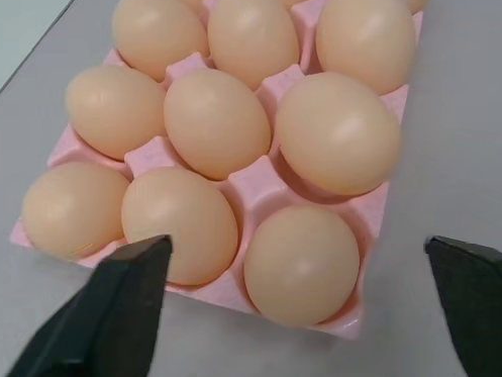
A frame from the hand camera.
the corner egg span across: 36mm
